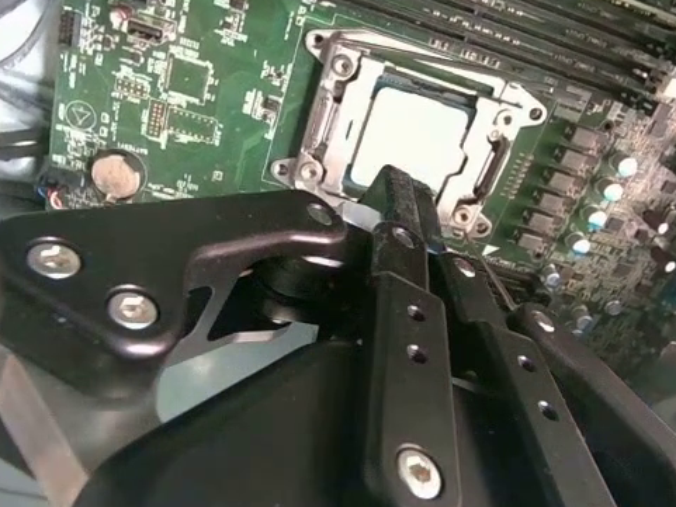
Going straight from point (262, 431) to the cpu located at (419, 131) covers 7.0 inches.
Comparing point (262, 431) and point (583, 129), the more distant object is point (583, 129).
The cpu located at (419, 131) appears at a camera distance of 8.9 inches.
